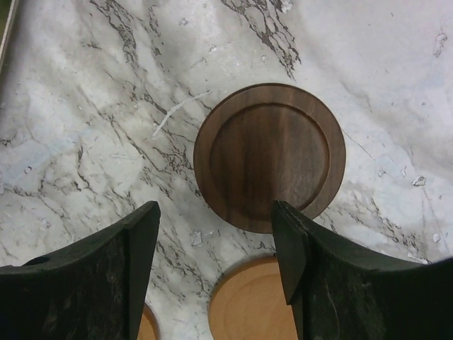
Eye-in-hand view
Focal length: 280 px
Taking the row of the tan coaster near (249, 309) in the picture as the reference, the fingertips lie above it.
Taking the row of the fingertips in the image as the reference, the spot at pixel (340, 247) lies below it.
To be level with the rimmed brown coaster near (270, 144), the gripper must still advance 34 millimeters.
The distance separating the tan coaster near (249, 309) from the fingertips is 89 millimeters.
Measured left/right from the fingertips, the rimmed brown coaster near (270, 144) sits 32 millimeters right.
